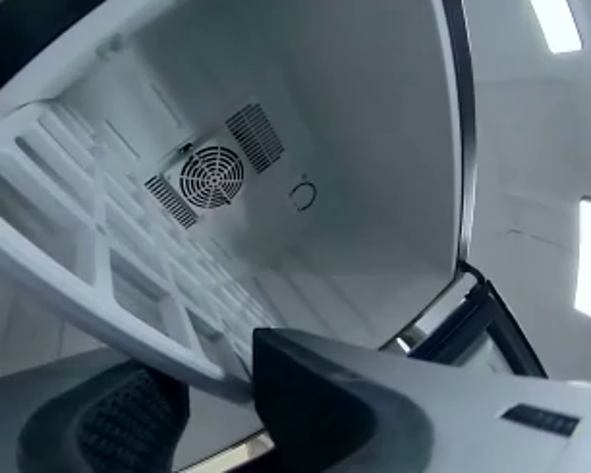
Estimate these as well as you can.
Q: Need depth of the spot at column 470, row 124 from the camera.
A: 19.5 cm
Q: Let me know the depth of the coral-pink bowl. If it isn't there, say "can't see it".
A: can't see it
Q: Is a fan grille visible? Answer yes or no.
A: yes
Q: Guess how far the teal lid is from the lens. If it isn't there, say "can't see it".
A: can't see it
